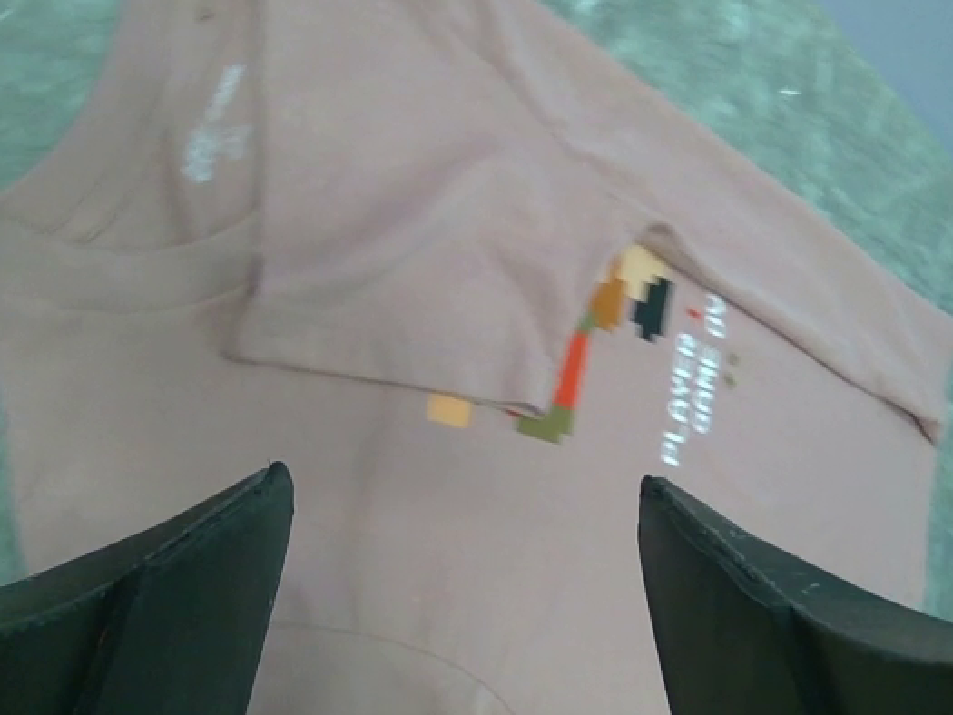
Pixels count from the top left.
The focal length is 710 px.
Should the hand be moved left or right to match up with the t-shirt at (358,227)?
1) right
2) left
2

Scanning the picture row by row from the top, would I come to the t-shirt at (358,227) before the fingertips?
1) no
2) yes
2

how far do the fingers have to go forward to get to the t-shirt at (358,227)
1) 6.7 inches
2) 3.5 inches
1

